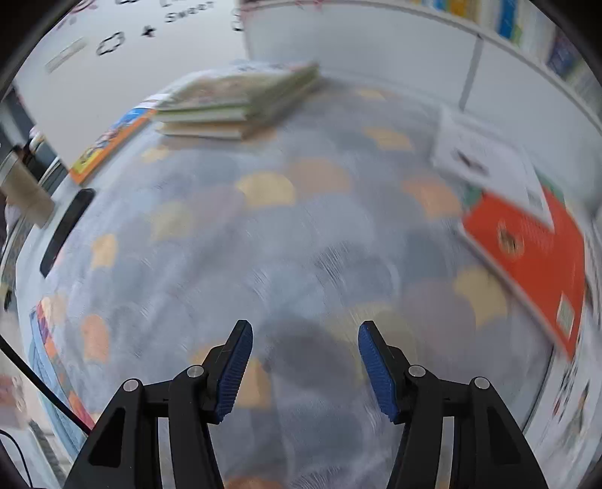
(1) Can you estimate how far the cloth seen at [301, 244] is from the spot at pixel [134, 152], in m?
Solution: 0.265m
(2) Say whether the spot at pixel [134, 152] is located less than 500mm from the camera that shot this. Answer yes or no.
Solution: yes
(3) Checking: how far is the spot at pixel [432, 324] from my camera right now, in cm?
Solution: 11.0cm
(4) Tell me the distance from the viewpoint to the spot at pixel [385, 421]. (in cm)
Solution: 9.0cm
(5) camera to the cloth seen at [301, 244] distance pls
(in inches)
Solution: 5.3in
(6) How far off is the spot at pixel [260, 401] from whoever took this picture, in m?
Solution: 0.099m
